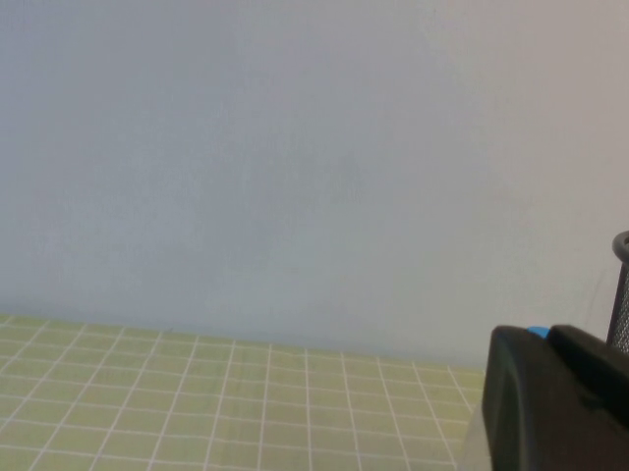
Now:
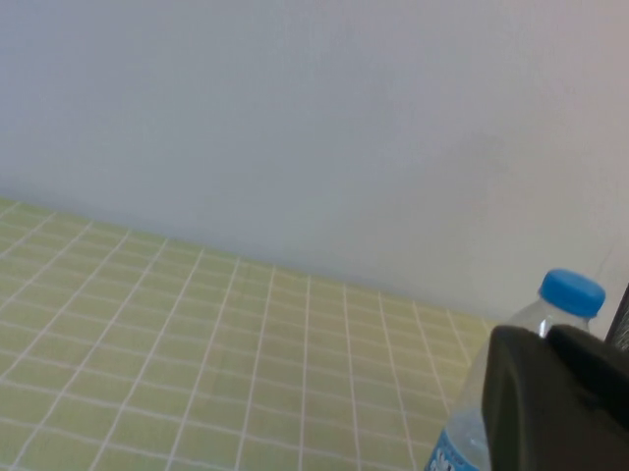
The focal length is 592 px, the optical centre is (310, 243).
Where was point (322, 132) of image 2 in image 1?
[300, 209]
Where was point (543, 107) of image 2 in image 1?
[507, 159]
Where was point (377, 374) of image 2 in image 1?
[384, 446]
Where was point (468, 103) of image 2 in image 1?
[435, 164]
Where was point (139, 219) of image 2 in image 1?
[131, 316]
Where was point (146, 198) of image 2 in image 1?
[137, 295]
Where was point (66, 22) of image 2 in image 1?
[41, 139]
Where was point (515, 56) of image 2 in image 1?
[472, 115]
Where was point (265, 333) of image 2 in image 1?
[267, 418]
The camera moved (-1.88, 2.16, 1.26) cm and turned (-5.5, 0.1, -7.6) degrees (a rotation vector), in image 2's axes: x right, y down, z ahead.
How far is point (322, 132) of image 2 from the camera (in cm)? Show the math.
In image 1: (300, 209)
Lens distortion: small
Corrected for the turn = (300, 209) rotated by (5.5, -0.1, 7.6) degrees = (307, 151)
Shift in y = 151 - 132 = 19 px
Pixels from centre = 151 - 243 = -92 px
Depth = (focal length * move down - pixels from centre * move ahead) / shift = (592 * 2.16 - (-92) * 1.26) / 19 = (1278.72 - (-115.92)) / 19 = 1394.64 / 19 = 73.4 cm
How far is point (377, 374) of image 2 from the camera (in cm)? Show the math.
In image 1: (384, 446)
Lens distortion: small
Corrected for the turn = (384, 446) rotated by (5.5, -0.1, 7.6) degrees = (358, 392)
Shift in x = 358 - 377 = -19 px
Pixels from centre = 358 - 310 = 48 px
Depth = (focal length * move right - pixels from centre * move ahead) / shift = (592 * (-1.88) - 48 * 1.26) / (-19) = (-1112.96 - 60.48) / (-19) = -1173.44 / (-19) = 61.8 cm
